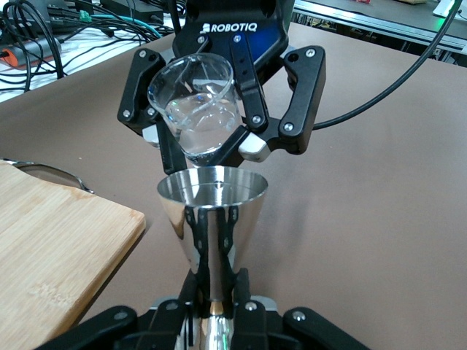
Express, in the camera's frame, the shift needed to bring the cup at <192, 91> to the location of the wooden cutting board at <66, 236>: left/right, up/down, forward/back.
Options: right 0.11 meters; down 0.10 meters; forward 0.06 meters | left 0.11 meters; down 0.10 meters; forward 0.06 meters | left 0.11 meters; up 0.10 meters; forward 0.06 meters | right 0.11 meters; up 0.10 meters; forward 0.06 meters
left 0.11 meters; down 0.10 meters; forward 0.06 meters
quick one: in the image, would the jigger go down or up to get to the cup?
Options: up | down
up
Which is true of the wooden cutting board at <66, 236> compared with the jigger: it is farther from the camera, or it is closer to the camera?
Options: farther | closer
farther
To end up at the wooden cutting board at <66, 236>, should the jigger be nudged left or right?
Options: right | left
left
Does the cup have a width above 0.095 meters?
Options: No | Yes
No
